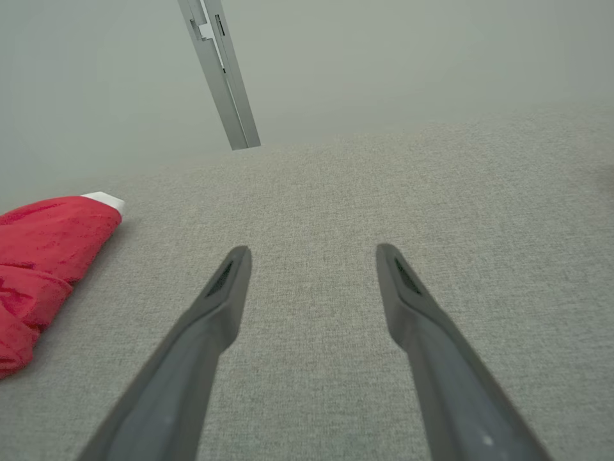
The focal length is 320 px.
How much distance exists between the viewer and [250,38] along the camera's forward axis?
58.5 cm

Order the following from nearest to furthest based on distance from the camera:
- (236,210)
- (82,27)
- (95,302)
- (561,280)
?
(561,280) < (95,302) < (236,210) < (82,27)

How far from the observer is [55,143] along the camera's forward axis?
0.757 m

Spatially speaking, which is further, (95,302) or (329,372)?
(95,302)

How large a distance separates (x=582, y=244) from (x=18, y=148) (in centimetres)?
109.3

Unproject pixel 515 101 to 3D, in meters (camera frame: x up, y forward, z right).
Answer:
(0.250, 0.610, 0.405)

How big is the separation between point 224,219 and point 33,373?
164mm

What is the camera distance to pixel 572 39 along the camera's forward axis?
0.538 meters

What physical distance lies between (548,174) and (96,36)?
77.7cm

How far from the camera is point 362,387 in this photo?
0.153 metres

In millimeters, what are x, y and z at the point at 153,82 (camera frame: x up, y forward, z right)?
(309, 654, -321)

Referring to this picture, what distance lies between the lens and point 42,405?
17.4 cm

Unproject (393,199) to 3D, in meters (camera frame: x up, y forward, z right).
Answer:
(0.024, 0.253, 0.069)

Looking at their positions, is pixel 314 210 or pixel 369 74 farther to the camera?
pixel 369 74

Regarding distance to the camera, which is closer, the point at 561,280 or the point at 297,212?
the point at 561,280

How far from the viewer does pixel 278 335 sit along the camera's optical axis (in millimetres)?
180

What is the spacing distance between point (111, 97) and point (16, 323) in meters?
0.647

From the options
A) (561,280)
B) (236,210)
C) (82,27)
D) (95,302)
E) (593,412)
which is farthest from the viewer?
(82,27)

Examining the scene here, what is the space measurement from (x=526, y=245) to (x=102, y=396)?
0.869 ft

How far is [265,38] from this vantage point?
58.2 cm

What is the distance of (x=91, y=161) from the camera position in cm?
78.3

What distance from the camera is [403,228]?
0.225m

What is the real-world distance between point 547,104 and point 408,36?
0.977ft
